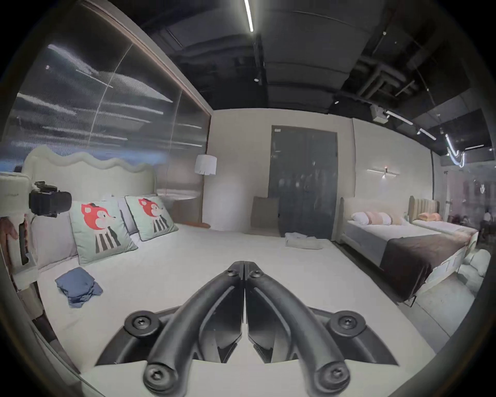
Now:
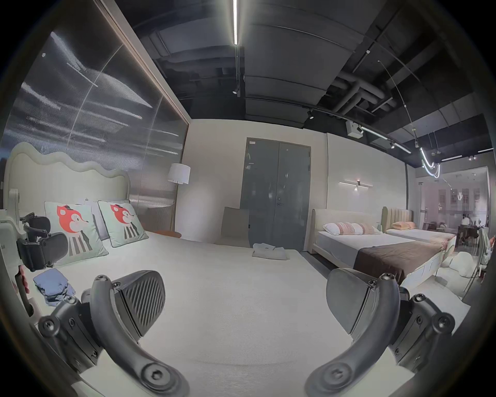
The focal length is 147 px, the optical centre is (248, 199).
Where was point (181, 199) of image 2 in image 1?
[208, 191]
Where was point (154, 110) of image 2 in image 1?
[175, 104]
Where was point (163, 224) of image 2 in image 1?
[192, 215]
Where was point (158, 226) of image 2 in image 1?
[187, 217]
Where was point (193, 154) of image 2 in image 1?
[218, 145]
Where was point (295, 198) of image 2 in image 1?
[324, 186]
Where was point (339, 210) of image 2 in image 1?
[367, 199]
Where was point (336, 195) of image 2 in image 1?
[364, 183]
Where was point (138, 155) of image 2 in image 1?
[163, 148]
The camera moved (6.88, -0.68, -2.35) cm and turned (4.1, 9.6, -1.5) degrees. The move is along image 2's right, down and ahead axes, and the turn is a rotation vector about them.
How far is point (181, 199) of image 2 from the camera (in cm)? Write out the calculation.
In image 1: (208, 191)
Lens distortion: small
Corrected for the turn = (208, 191) rotated by (-4.1, -9.6, 1.5) degrees = (180, 200)
Disparity in x = 180 - 181 = -1 px, too small to triangulate
Depth by eye ≈ 285.8 cm
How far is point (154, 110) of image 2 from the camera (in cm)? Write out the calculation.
In image 1: (175, 104)
Lens distortion: too large to triangulate
Depth by eye ≈ 169.5 cm
